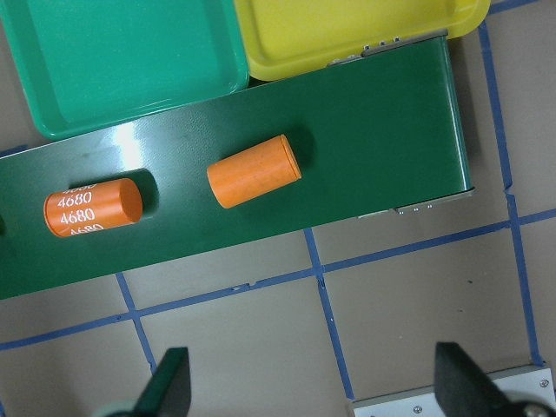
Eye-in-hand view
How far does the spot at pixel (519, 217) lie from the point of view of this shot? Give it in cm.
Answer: Around 47.4 cm.
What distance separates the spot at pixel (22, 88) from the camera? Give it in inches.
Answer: I'd say 18.7 in.
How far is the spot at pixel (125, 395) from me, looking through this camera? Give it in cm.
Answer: Approximately 55.1 cm.
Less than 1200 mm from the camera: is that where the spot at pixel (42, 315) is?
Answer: yes
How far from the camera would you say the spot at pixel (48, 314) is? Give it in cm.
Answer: Roughly 53.0 cm.
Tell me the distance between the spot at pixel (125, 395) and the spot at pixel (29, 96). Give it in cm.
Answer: That's roughly 40.1 cm.
